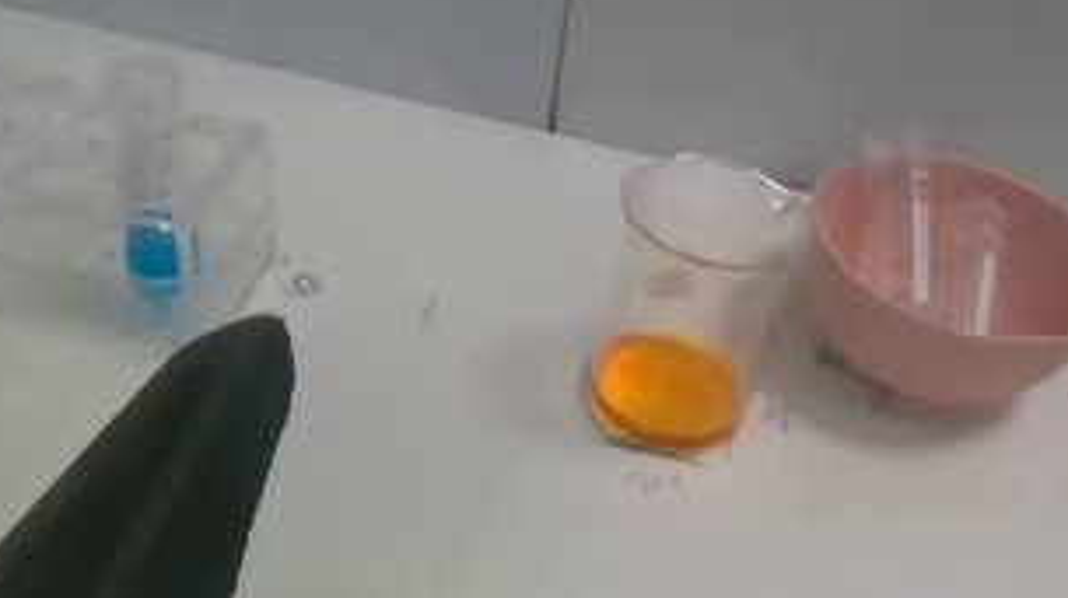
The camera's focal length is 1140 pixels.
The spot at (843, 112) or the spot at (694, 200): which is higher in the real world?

the spot at (694, 200)

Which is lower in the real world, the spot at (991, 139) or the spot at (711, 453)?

the spot at (711, 453)

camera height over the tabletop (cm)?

35.4 cm

